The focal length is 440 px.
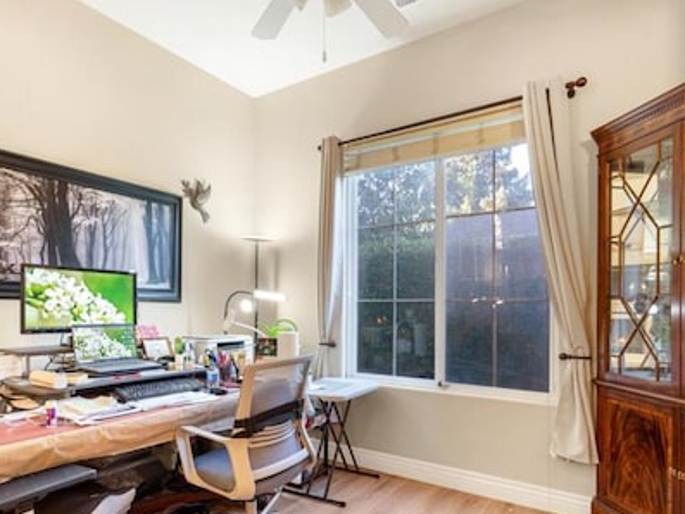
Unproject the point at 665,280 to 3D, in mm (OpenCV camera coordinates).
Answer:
(1521, 120, 2109)

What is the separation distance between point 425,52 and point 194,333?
2598 millimetres

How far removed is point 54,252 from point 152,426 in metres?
1.32

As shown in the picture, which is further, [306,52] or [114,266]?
[306,52]

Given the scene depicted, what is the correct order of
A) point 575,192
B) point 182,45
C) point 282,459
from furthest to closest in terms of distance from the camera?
point 182,45 → point 575,192 → point 282,459

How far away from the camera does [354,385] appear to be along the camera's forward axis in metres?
2.99

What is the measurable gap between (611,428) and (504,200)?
144cm

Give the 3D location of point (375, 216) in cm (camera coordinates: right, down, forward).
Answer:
(25, -29, 344)

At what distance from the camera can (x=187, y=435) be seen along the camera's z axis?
185 centimetres

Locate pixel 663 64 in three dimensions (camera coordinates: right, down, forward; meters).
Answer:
(1.67, -0.98, 2.44)

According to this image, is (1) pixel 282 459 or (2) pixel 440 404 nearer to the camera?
(1) pixel 282 459

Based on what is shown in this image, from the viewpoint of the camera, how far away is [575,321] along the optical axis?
2.43 m

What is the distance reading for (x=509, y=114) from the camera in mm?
2816

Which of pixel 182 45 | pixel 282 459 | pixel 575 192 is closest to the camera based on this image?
pixel 282 459

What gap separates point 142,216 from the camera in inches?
118

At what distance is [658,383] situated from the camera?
80.4 inches

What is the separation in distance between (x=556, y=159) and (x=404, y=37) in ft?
4.58

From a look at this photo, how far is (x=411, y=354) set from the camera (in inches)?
125

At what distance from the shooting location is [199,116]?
11.5ft

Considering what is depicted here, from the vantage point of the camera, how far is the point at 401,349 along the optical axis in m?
3.22

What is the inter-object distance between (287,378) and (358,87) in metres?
2.40

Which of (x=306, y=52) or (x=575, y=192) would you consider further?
(x=306, y=52)

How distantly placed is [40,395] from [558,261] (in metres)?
2.64
